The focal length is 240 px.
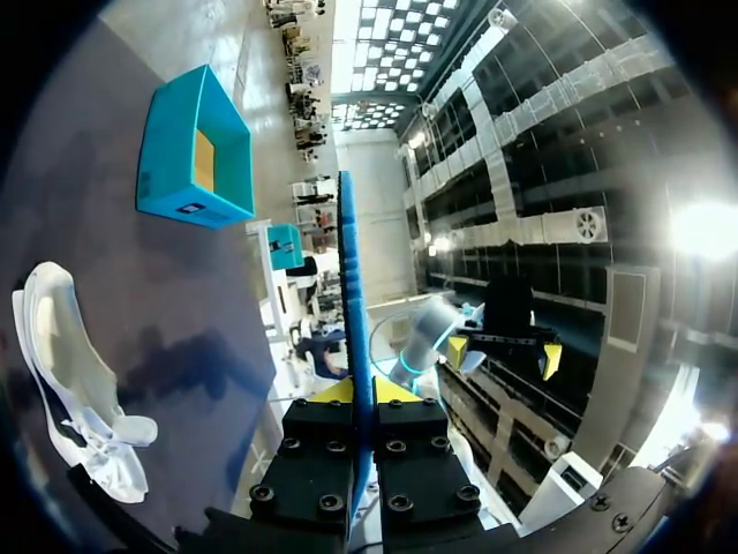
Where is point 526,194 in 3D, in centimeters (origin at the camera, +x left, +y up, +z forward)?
(-405.3, 224.6, 494.8)

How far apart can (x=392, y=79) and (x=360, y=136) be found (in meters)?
2.805

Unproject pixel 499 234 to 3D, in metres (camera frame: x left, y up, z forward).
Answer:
(-3.609, 1.301, 5.846)

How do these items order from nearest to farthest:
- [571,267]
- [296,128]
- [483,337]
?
[483,337] → [571,267] → [296,128]

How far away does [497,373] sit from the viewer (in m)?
6.192

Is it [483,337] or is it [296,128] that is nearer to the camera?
[483,337]

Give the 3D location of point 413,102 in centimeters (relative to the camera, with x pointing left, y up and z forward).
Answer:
(-187.5, 730.7, 776.9)

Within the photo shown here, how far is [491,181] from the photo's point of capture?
559.8 cm

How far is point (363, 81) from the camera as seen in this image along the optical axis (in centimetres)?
657.4

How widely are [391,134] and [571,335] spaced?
9.488 m

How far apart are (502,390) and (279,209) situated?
25.483 ft

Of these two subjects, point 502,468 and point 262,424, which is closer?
point 262,424

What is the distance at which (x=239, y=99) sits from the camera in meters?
2.572

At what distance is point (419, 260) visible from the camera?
907.8 cm

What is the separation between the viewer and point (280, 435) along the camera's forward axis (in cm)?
257.1

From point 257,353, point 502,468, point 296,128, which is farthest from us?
point 296,128

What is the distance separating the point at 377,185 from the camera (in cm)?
878.5

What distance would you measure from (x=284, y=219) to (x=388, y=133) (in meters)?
6.274

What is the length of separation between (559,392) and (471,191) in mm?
6402

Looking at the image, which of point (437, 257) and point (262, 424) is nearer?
point (262, 424)

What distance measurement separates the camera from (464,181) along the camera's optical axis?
274.60 inches

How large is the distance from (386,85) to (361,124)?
78.36 inches

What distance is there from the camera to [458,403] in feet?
24.911
